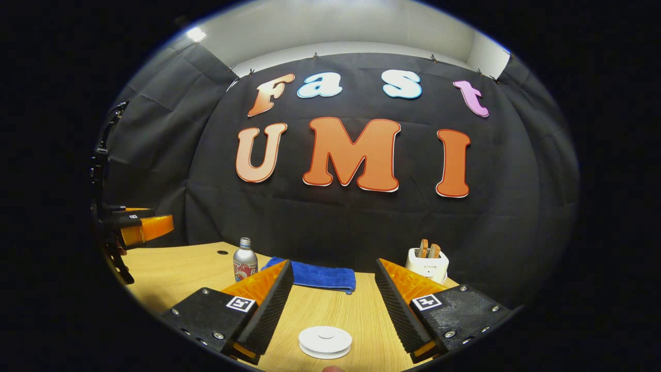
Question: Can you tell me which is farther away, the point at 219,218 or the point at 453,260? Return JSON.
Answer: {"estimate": "point at 219,218"}

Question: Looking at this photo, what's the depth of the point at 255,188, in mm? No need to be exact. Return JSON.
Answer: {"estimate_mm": 697}

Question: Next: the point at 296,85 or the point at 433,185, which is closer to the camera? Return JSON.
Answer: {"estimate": "point at 433,185"}

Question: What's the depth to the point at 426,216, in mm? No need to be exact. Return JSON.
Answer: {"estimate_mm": 543}

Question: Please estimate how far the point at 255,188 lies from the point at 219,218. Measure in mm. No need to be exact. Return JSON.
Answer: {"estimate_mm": 323}

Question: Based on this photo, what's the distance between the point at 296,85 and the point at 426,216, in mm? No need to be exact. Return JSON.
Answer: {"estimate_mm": 984}

